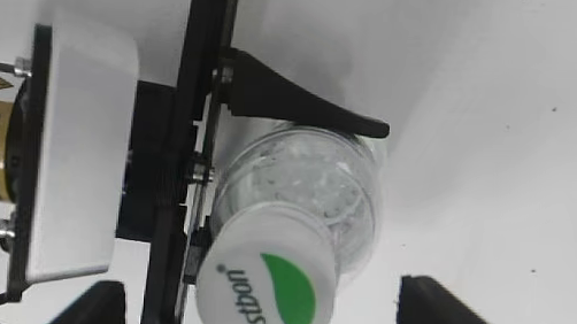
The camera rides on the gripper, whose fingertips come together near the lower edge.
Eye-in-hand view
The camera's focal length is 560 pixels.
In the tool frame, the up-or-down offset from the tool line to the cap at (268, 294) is 0.2 centimeters up.
